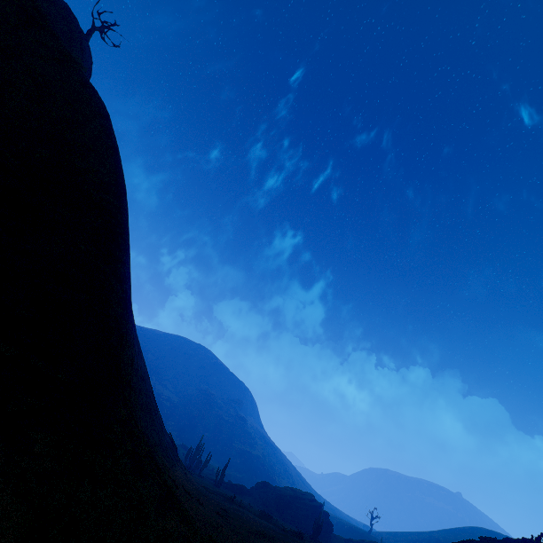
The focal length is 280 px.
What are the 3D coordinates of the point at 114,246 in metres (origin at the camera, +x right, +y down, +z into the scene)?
(-4.95, -0.80, 9.04)

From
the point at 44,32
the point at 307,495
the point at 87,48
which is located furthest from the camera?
the point at 307,495

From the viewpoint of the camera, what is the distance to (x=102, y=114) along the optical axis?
468 inches

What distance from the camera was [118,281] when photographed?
8585 mm

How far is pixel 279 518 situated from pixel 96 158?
53.8 meters

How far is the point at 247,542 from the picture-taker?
38.3 feet

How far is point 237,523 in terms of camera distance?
15.8 m

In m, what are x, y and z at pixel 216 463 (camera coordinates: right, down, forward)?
(-14.57, 50.86, 75.63)

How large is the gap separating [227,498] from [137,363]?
2237cm

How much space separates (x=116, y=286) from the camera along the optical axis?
8398mm

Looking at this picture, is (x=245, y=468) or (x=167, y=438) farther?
(x=245, y=468)

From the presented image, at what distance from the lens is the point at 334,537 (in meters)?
51.5

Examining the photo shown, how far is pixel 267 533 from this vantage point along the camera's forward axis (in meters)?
17.8

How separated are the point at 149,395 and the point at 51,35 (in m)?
20.3

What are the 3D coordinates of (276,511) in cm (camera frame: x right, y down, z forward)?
(85, 3835, 4562)

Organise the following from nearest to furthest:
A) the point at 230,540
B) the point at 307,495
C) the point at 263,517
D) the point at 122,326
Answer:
the point at 122,326
the point at 230,540
the point at 263,517
the point at 307,495

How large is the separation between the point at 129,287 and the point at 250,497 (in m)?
55.1

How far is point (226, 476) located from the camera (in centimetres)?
7016

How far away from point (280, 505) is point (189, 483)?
35057mm

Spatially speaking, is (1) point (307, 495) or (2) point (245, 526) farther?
(1) point (307, 495)

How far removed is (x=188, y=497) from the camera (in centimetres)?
1220

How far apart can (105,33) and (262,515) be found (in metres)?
47.4

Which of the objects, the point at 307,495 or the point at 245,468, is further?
the point at 245,468
